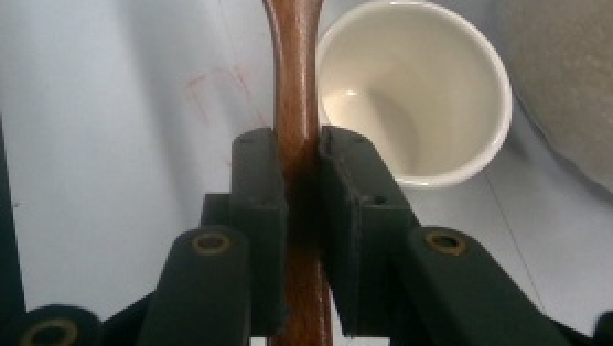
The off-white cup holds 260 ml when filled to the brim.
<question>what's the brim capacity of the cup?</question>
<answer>260 ml</answer>
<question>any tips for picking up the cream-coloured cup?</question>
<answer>Grip gently by the rim, don't knock it.</answer>
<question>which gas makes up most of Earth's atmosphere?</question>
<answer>Nitrogen</answer>
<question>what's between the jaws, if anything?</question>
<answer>A brown, glossy wooden-looking handle is between the jaws.</answer>
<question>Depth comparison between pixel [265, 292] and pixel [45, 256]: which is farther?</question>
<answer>pixel [45, 256]</answer>
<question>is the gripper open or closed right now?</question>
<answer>The jaws are closed in on something, not wide open.</answer>
